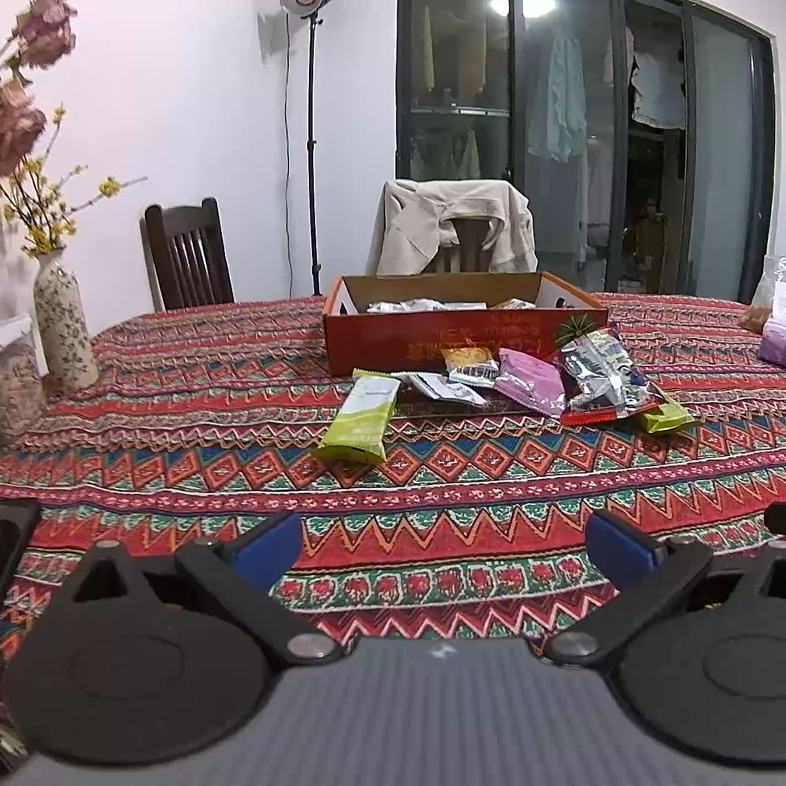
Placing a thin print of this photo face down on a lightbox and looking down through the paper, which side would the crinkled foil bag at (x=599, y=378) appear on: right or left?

Left

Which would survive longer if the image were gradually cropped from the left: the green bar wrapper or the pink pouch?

The pink pouch

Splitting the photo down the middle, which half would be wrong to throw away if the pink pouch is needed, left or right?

Right

